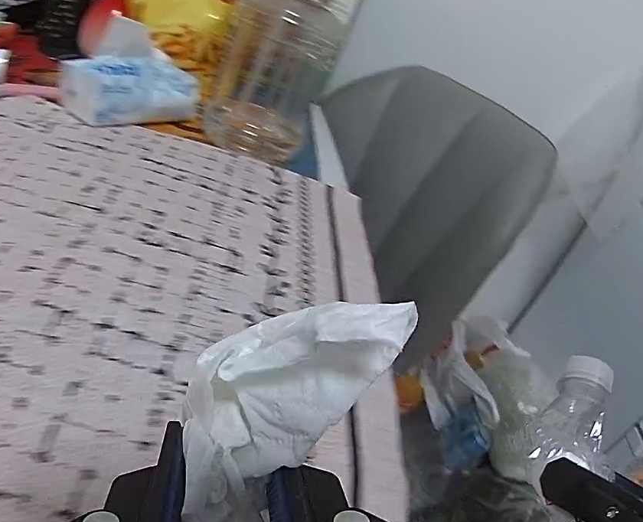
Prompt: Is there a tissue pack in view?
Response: Yep.

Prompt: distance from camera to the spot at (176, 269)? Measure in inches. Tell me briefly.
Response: Depth: 11.7 in.

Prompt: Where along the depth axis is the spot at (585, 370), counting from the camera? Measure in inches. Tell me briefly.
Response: Depth: 8.3 in.

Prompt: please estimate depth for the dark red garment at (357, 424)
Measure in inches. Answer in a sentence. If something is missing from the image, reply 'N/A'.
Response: N/A

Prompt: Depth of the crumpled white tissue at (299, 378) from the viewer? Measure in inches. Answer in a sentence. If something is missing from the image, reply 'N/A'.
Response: The depth is 4.0 in.

